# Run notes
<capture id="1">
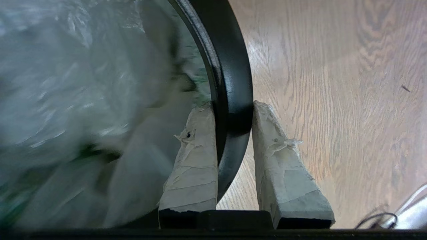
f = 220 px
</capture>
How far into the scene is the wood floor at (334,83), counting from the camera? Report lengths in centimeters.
Close to 59.0 cm.
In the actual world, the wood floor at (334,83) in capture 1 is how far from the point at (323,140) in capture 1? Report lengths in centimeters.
About 17.0 cm, straight-line.
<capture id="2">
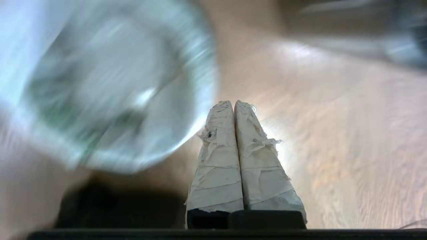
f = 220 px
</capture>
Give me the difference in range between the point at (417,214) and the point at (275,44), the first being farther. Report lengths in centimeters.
I'd say 22.4 cm.
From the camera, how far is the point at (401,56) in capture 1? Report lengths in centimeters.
It's roughly 61.8 cm from the lens.
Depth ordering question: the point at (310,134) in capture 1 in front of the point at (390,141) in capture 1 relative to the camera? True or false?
true
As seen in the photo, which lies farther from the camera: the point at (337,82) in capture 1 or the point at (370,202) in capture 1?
My answer is the point at (370,202) in capture 1.
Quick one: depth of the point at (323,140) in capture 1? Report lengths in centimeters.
Estimated at 64.6 cm.
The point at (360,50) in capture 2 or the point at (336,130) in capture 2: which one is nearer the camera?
The point at (360,50) in capture 2 is closer.
